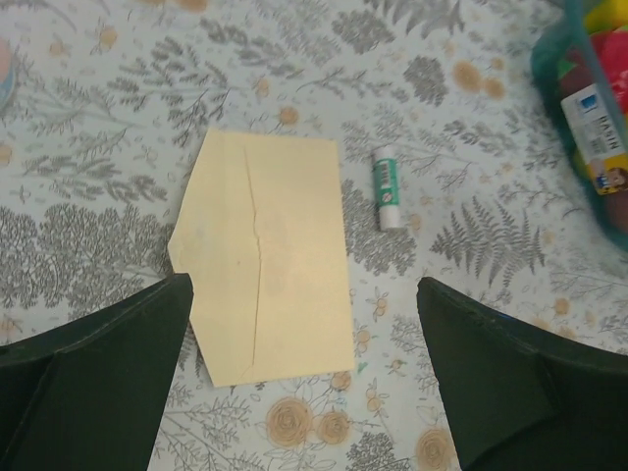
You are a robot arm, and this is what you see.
Operator: Which one are the fingertips closer to: the cream-yellow paper envelope or the glue stick seen at <385, 166>?
Robot: cream-yellow paper envelope
